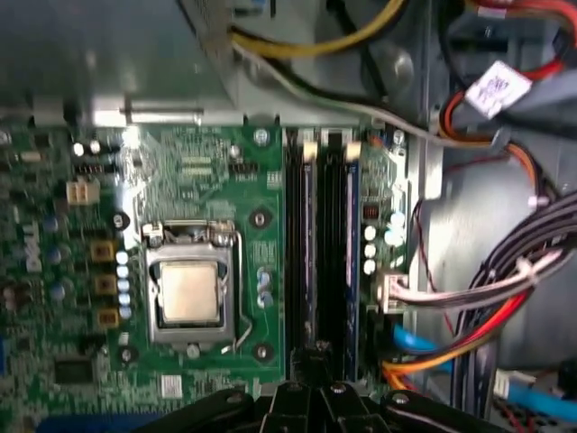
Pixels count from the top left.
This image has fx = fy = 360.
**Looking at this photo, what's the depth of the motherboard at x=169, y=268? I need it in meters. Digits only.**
0.188

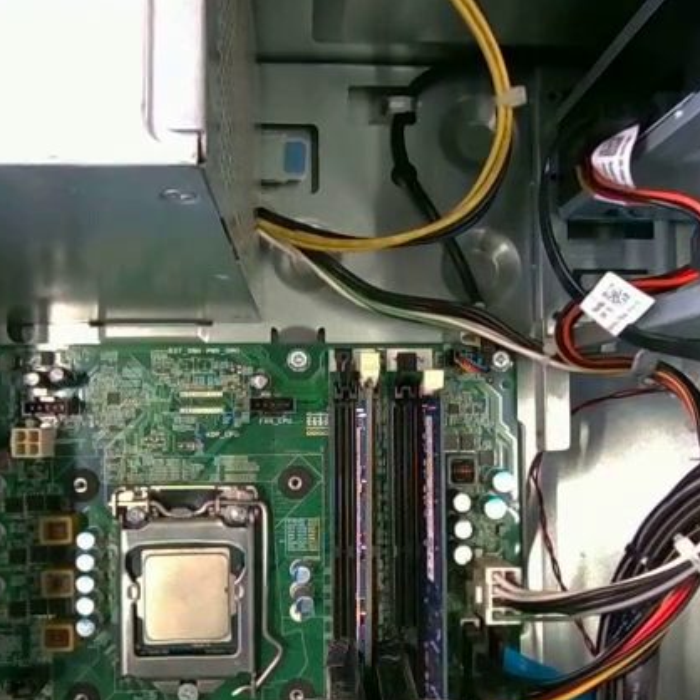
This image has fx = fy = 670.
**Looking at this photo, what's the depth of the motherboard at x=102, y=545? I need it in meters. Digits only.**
0.231

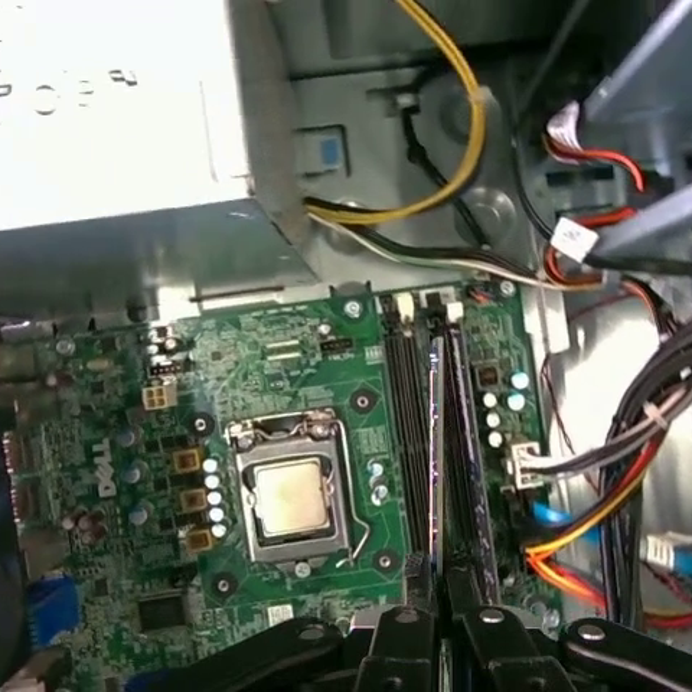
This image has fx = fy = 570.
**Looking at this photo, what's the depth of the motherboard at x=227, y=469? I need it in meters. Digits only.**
0.262

